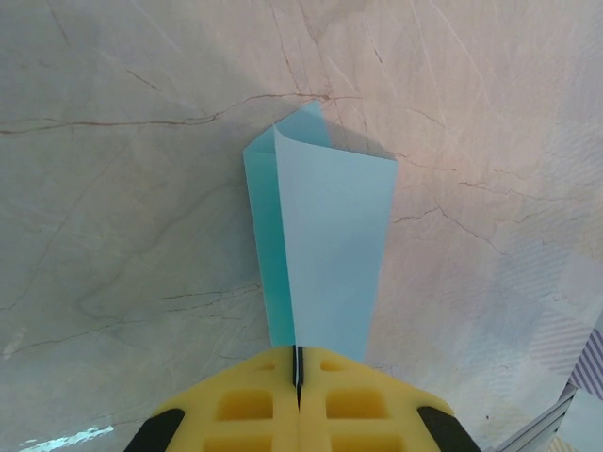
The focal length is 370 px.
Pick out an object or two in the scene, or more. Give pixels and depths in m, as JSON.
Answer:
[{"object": "paper plane", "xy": [325, 246], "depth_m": 0.127}]

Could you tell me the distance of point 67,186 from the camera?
0.081 m

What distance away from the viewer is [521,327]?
289 millimetres

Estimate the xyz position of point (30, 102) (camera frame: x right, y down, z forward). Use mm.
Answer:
(-52, -25, 72)

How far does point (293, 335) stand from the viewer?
0.437ft

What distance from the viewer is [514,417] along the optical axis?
0.377 m

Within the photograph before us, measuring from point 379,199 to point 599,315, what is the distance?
0.511 metres

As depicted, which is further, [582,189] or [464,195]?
[582,189]

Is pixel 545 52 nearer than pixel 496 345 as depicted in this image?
Yes

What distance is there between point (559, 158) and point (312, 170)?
0.622ft

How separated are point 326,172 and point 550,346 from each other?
14.43 inches

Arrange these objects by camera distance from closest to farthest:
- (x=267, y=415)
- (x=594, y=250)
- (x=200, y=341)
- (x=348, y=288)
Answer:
(x=267, y=415), (x=200, y=341), (x=348, y=288), (x=594, y=250)

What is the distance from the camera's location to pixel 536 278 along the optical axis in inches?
10.63

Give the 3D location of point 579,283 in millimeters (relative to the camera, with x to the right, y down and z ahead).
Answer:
(265, 53, 342)

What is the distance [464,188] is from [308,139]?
3.80 inches

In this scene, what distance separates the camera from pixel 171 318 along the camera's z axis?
107 millimetres

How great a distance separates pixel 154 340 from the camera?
0.106m

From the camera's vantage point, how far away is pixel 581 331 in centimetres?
41.3
